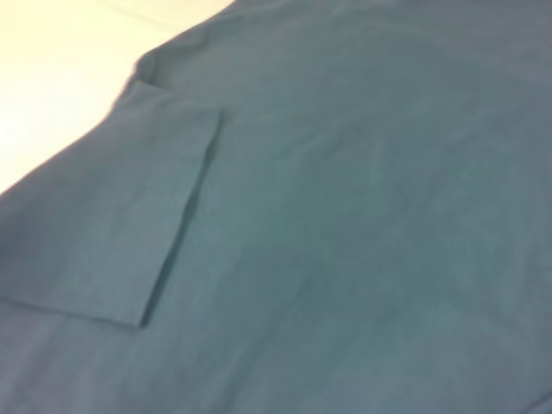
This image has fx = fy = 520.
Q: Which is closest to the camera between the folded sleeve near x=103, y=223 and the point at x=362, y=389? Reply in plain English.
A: Of the folded sleeve near x=103, y=223 and the point at x=362, y=389, nearest the camera position is the point at x=362, y=389.
